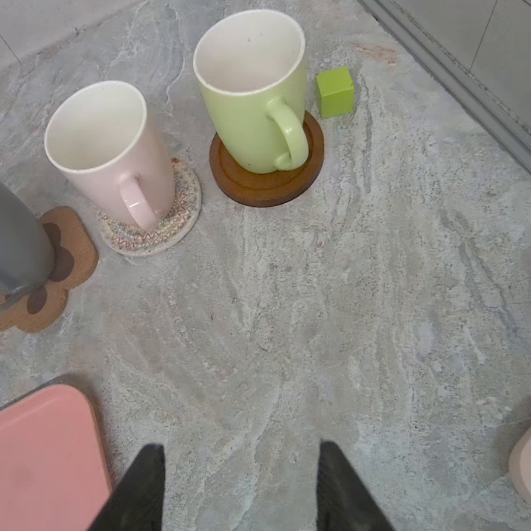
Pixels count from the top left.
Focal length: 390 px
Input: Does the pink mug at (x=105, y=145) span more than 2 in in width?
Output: Yes.
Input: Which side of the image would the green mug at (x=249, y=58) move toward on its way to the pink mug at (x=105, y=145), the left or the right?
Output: Left.
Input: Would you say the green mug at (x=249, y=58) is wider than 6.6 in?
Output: No.
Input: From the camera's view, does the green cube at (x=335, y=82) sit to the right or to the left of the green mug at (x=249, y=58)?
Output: Right.
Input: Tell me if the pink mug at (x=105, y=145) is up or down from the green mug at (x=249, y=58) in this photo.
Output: Down.
